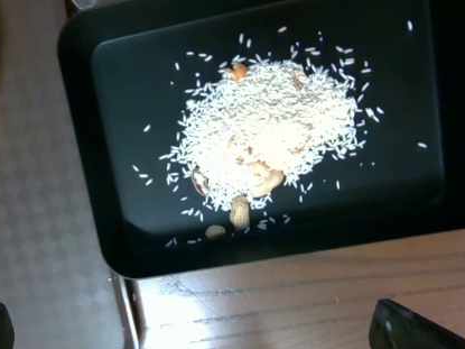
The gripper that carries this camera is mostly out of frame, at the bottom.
**Question:** Figure out whether the black tray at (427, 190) lies left or right of the hand. Tell me briefly.
**Answer:** Right, as far as I can tell.

**Question:** How far forward along the approach axis does the black tray sit relative to the gripper's fingertips? No need to be exact. Tell me briefly.
**Answer:** 18 centimeters more.

